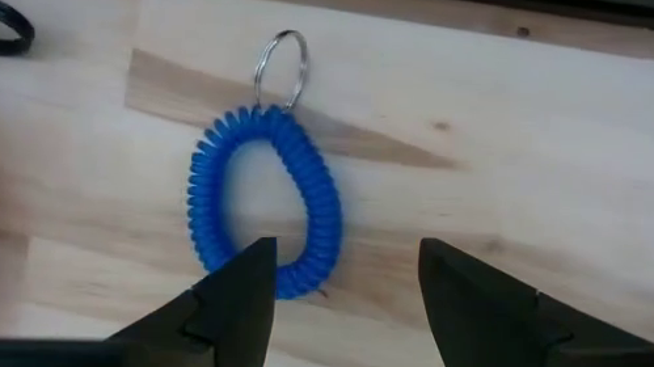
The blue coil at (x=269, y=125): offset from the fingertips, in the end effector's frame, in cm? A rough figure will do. Left 2 cm, up 3 cm, forward 2 cm
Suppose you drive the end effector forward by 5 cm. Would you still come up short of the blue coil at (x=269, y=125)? No
